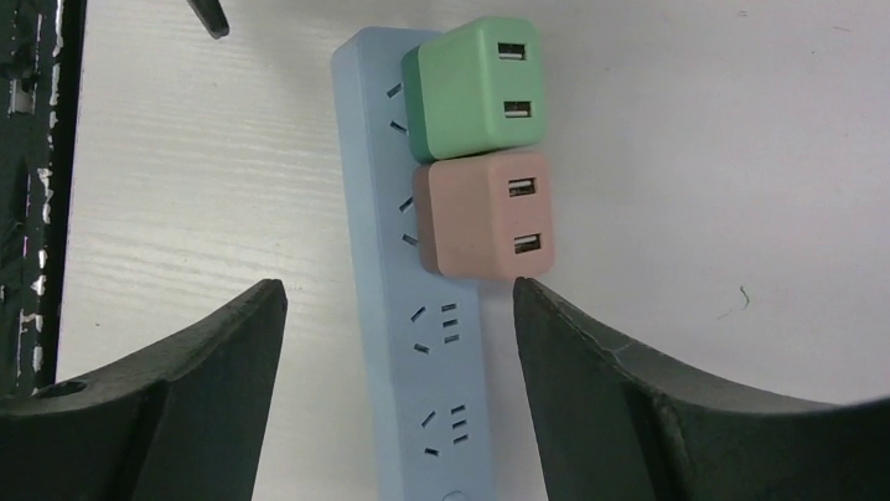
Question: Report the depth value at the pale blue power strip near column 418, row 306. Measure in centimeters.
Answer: Somewhere near 20.0cm.

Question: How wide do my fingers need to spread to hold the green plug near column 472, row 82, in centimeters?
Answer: About 4.8cm.

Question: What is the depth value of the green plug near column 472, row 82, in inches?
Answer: Looks like 6.5in.

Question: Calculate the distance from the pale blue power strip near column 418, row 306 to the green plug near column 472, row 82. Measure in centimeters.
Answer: Straight line: 8.3cm.

